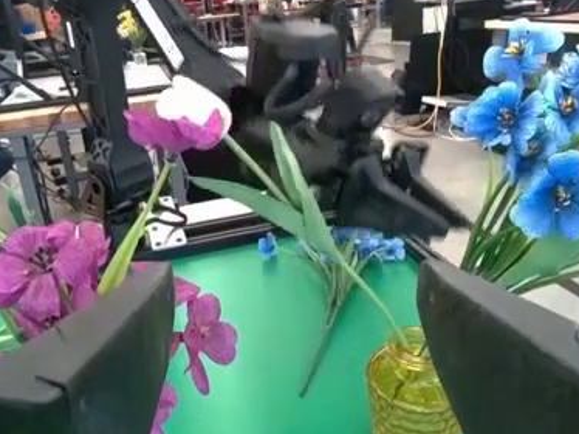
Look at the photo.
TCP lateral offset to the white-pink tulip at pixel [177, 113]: Left by 3.2 centimetres.
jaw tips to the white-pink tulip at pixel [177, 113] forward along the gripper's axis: 6.4 centimetres.
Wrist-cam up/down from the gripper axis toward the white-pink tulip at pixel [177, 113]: Up.
